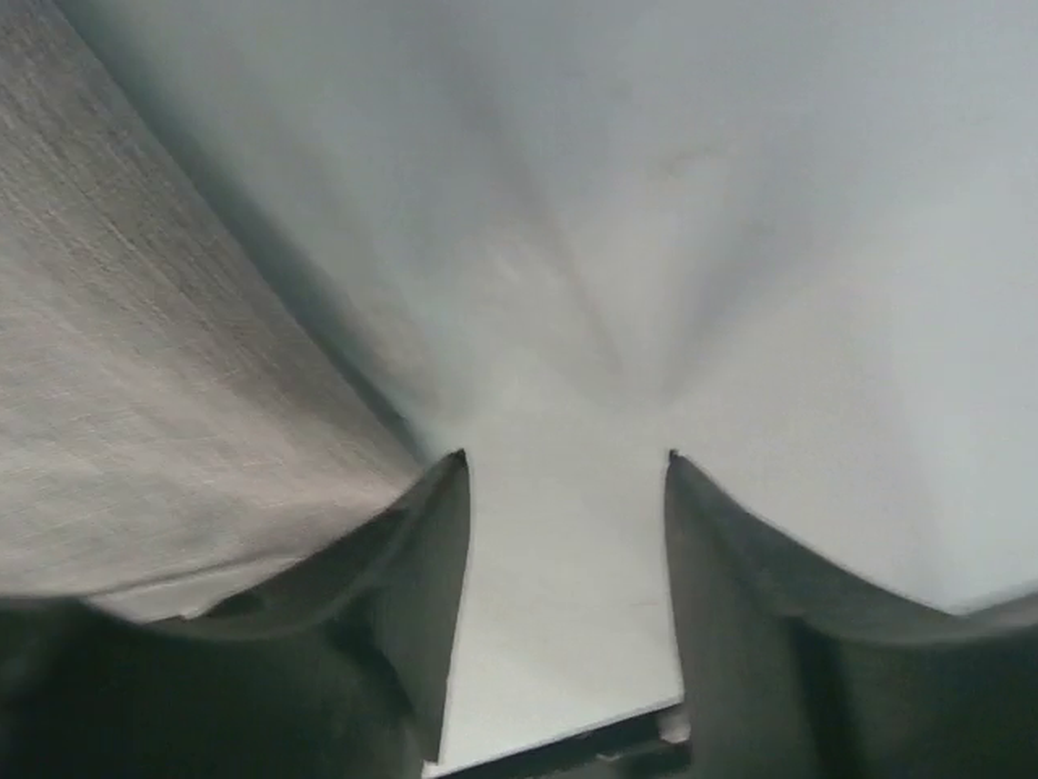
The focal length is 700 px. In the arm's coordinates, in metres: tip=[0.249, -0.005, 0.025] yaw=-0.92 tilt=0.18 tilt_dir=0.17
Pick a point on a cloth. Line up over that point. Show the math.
Cloth: pixel (135, 445)
Where the gripper would land: (560, 414)
Gap right in the picture ≈ -0.096 m
Gap up in the picture ≈ -0.001 m
Picture right, in the arm's axes = (cos(yaw), sin(yaw)) = (cos(-0.92), sin(-0.92)) = (0.606, -0.796)
Picture up, in the arm's axes = (-sin(yaw), cos(yaw)) = (0.796, 0.606)
Move = gap right × picture right + gap up × picture up = -0.096 × (0.606, -0.796) + (-0.001) × (0.796, 0.606) = (-0.059, 0.076) m
Goal = tip + move = (0.249, -0.005) + (-0.059, 0.076) = (0.190, 0.071) m
Distance to move = √((-0.059)² + 0.076²) = 0.096 m
Lined up before the move (within 0.02 m)? 0.096 ≥ 0.02, so no
